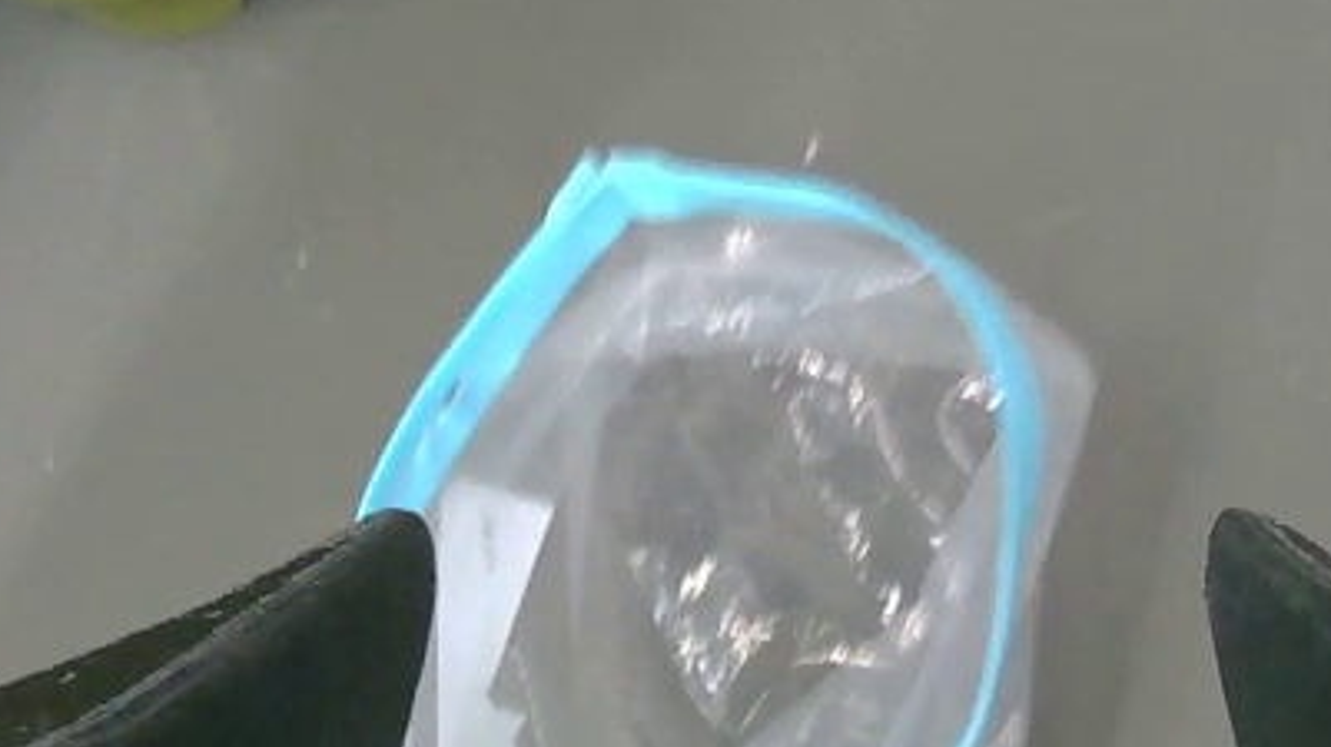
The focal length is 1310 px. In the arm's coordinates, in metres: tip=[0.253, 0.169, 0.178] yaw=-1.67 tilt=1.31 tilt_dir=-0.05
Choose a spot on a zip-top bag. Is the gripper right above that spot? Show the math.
Zip-top bag: pixel (735, 456)
Going straight down, the gripper lands at: (963, 741)
Gap right in the image ≈ -0.054 m
Gap up in the image ≈ 0.071 m
Image right, in the arm's axes = (cos(yaw), sin(yaw)) = (cos(-1.67), sin(-1.67)) = (-0.099, -0.995)
Image up, in the arm's axes = (-sin(yaw), cos(yaw)) = (0.995, -0.099)
Move = gap right * image right + gap up * image up = -0.054 * (-0.099, -0.995) + 0.071 * (0.995, -0.099) = (0.076, 0.047) m
Target = tip + move = (0.253, 0.169) + (0.076, 0.047) = (0.329, 0.216) m
Length of the move = sqrt(0.076^2 + 0.047^2) = 0.089 m
Lined up (within 0.02 m)? 0.089 >= 0.02, so no
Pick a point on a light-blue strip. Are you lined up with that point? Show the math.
Light-blue strip: pixel (619, 190)
Going straight down, the gripper lands at: (963, 741)
Gap right in the image ≈ -0.082 m
Gap up in the image ≈ 0.139 m
Image right, in the arm's axes = (cos(yaw), sin(yaw)) = (cos(-1.67), sin(-1.67)) = (-0.099, -0.995)
Image up, in the arm's axes = (-sin(yaw), cos(yaw)) = (0.995, -0.099)
Move = gap right * image right + gap up * image up = -0.082 * (-0.099, -0.995) + 0.139 * (0.995, -0.099) = (0.146, 0.068) m
Target = tip + move = (0.253, 0.169) + (0.146, 0.068) = (0.399, 0.237) m
Length of the move = sqrt(0.146^2 + 0.068^2) = 0.161 m
Lined up (within 0.02 m)? 0.161 >= 0.02, so no
